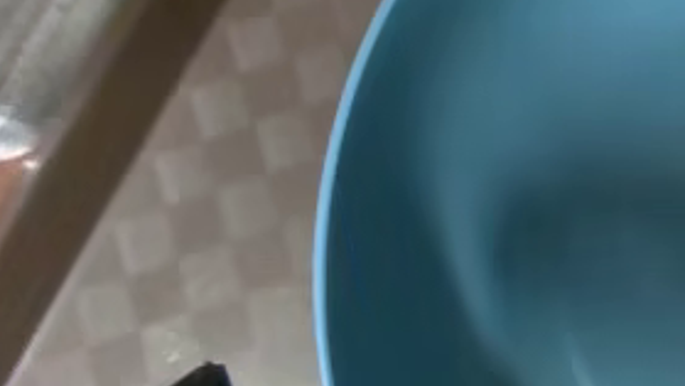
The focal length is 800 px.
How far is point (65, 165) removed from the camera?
0.197 m

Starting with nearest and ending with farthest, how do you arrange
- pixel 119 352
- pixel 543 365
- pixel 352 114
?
1. pixel 352 114
2. pixel 543 365
3. pixel 119 352

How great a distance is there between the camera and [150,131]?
198 millimetres

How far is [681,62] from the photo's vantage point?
17.3cm

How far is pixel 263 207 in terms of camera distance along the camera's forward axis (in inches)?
7.51

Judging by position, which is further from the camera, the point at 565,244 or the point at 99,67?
the point at 99,67

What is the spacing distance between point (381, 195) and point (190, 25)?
7.6cm

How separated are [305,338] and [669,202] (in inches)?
3.44

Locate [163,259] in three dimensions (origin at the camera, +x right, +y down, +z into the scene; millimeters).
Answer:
(-40, 15, 194)

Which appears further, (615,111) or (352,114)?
(615,111)

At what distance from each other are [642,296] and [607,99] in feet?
0.148

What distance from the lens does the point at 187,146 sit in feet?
0.644

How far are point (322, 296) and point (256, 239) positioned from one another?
59 mm

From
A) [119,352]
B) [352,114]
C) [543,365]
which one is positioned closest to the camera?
[352,114]

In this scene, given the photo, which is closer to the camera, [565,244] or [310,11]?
[565,244]

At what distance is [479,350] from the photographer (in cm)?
16.7

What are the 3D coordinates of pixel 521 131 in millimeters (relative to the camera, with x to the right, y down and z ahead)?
(40, -14, 173)

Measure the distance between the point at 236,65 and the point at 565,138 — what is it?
0.080 meters

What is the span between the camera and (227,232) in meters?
0.192

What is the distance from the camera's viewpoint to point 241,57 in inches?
7.74

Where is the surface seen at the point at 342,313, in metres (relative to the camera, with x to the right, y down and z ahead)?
(0.001, 0.020, 0.137)

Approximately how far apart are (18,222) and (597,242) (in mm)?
130

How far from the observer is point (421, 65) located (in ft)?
0.500
